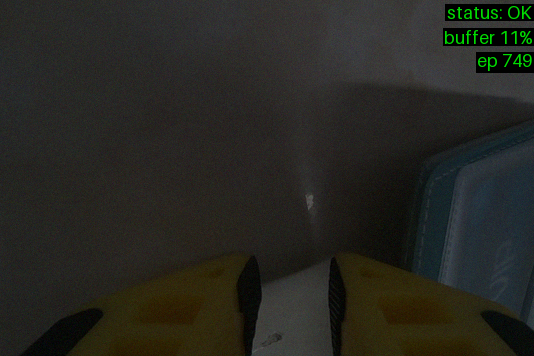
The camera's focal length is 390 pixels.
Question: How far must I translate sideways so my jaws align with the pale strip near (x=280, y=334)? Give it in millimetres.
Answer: left by 3 mm

